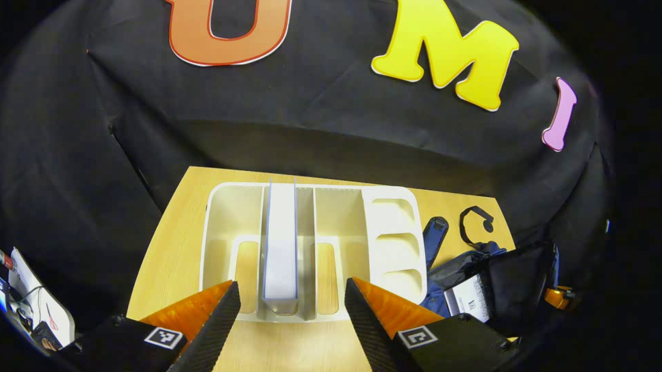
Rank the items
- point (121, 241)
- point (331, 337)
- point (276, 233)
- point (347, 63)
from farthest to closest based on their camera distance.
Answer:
point (121, 241) → point (347, 63) → point (331, 337) → point (276, 233)

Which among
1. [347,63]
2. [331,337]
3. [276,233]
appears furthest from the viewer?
[347,63]

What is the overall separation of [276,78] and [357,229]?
339 millimetres

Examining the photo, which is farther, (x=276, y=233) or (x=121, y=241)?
(x=121, y=241)

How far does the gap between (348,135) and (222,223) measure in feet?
1.044

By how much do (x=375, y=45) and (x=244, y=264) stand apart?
0.515 metres

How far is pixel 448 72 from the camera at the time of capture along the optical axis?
33.5 centimetres

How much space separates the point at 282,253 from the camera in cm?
17.6

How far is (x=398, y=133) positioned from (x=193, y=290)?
0.540m

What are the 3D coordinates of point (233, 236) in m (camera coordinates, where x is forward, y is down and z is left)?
(0.368, 0.108, 0.181)

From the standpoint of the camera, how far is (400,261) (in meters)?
0.278

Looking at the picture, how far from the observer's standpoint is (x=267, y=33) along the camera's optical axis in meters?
0.283

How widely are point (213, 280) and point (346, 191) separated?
24.4cm

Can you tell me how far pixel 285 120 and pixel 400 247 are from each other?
13.53 inches

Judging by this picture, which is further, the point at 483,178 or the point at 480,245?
the point at 483,178

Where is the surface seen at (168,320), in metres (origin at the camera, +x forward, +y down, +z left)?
(0.062, 0.074, 0.074)

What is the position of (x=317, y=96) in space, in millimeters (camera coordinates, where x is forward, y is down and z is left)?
(390, -198, 20)

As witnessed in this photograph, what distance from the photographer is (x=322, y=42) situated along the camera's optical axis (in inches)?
12.10

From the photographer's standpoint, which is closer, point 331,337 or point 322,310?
point 331,337

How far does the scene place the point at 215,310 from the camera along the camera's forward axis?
85 millimetres

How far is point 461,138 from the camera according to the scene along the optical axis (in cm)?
46.4

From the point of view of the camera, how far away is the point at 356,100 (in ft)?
1.306

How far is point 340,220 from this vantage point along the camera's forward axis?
1.247 feet
